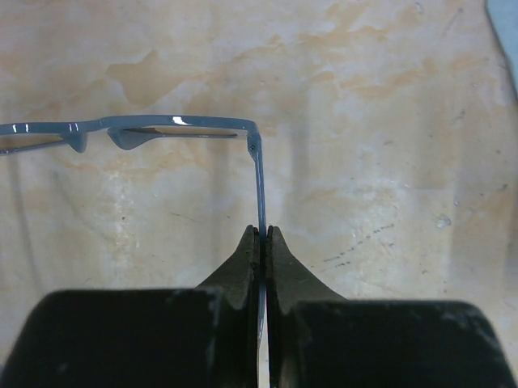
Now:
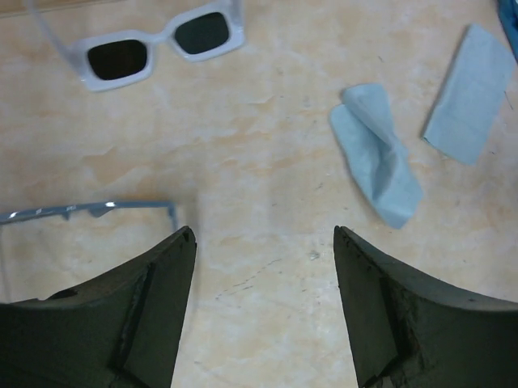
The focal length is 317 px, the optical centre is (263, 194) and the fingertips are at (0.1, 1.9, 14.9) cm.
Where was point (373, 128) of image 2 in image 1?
out of view
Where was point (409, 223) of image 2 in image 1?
out of view
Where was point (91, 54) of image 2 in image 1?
out of view
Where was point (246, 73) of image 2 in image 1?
out of view
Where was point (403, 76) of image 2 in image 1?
out of view
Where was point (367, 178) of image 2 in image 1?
out of view
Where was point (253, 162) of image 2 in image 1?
[359, 75]
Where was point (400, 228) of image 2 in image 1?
out of view
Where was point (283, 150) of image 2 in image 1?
[407, 58]
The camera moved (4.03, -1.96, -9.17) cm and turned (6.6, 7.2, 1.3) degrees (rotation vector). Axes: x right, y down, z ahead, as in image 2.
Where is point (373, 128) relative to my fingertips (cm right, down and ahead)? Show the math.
In image 1: out of view, so can't triangulate
Depth ≈ 29.7 cm
Right of the camera = (x − centre x) × depth / focal length = (373 − 263) × 29.7 / 317 = 10.3 cm
Down from the camera = (y − centre y) × depth / focal length = (128 − 194) × 29.7 / 317 = -6.2 cm
Offset = (right, down, depth) − fingertips = (10.3, -6.2, 29.7) − (0.1, 1.9, 14.9) = (10.2, -8.1, 14.8) cm
Between the fingers? no
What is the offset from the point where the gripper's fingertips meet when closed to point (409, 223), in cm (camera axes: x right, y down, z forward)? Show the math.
In image 1: out of view, so can't triangulate
Depth ≈ 31.5 cm
Right of the camera = (x − centre x) × depth / focal length = (409 − 263) × 31.5 / 317 = 14.5 cm
Down from the camera = (y − centre y) × depth / focal length = (223 − 194) × 31.5 / 317 = 2.9 cm
Offset = (right, down, depth) − fingertips = (14.5, 2.9, 31.5) − (0.1, 1.9, 14.9) = (14.4, 1.0, 16.6) cm
Between the fingers? no
